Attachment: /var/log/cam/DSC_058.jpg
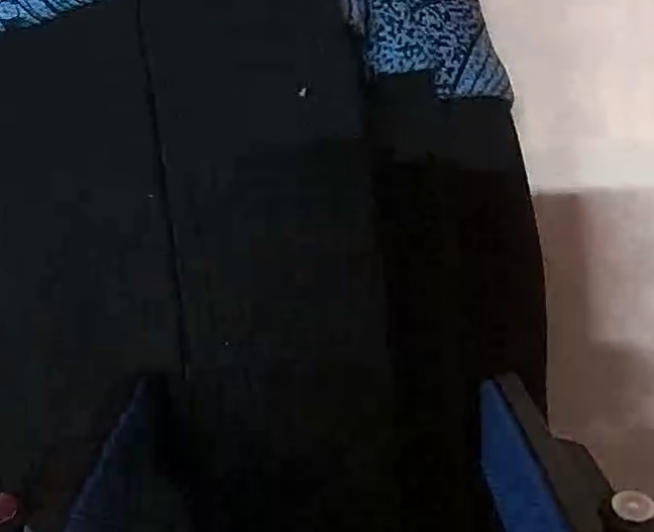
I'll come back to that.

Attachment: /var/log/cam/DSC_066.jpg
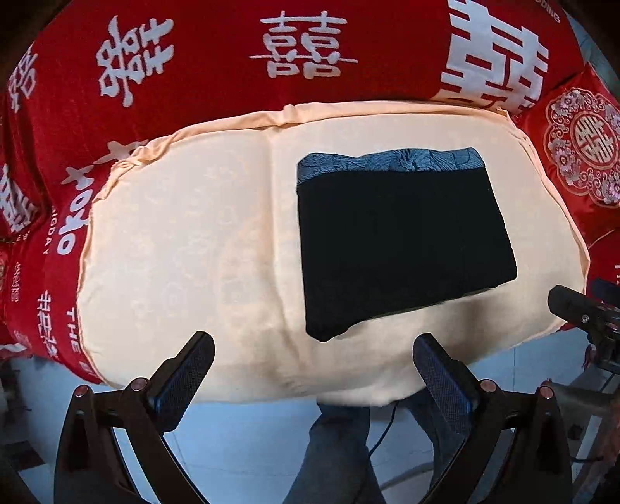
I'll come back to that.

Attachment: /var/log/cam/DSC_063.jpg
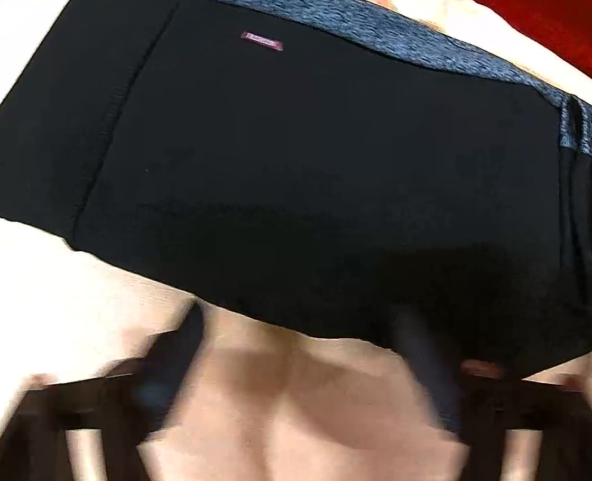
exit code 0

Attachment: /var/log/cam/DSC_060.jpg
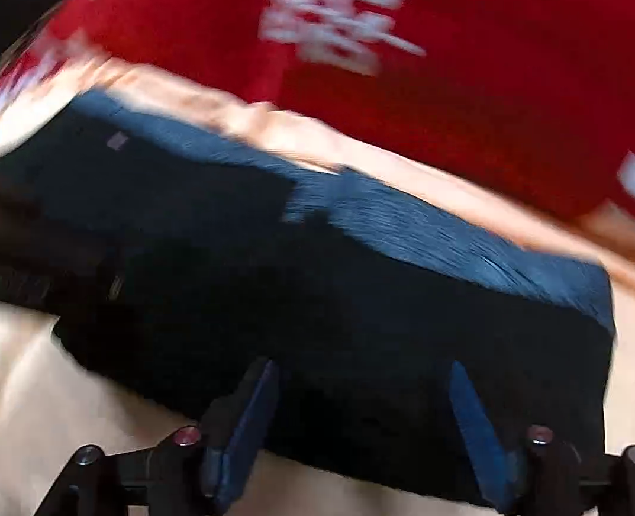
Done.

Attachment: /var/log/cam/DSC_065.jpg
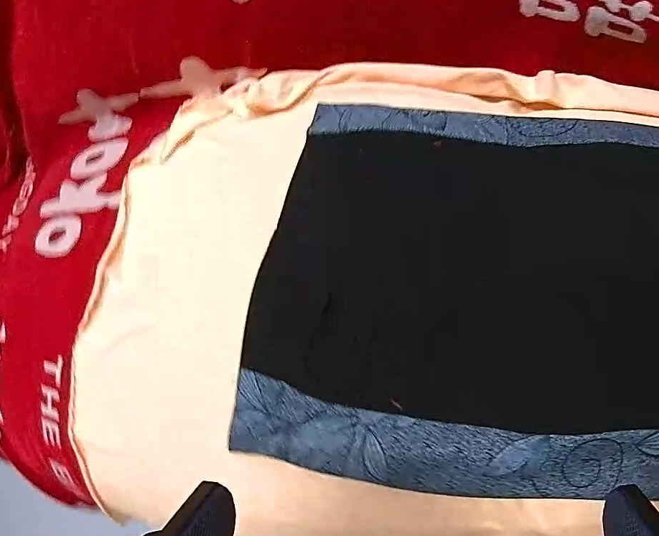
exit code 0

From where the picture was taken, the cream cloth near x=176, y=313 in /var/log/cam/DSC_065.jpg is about 411 mm away.
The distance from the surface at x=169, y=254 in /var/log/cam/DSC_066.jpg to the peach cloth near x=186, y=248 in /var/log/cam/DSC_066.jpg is 32 mm.
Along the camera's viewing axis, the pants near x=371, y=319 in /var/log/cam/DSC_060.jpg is 230 mm out.
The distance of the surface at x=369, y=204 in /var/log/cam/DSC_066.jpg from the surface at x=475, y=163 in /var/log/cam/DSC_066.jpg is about 168 mm.
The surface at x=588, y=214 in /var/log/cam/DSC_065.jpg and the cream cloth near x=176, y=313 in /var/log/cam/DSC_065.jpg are 386 mm apart.
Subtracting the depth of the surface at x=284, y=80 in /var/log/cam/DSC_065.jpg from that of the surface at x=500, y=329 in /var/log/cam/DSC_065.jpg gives -186 mm.
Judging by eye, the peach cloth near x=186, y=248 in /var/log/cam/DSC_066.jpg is 338 mm from the camera.
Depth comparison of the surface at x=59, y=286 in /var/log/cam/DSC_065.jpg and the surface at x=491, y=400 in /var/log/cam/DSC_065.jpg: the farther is the surface at x=59, y=286 in /var/log/cam/DSC_065.jpg.
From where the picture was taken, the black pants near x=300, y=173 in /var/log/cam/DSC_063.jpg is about 157 mm away.
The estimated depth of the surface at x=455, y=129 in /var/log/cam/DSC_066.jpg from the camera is 365 mm.
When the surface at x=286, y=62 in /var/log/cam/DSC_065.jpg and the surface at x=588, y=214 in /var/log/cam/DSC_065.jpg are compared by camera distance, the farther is the surface at x=286, y=62 in /var/log/cam/DSC_065.jpg.
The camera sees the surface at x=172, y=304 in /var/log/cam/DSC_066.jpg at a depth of 314 mm.
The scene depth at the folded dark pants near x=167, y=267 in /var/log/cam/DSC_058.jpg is 114 mm.
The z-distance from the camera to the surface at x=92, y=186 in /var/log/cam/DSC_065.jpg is 564 mm.
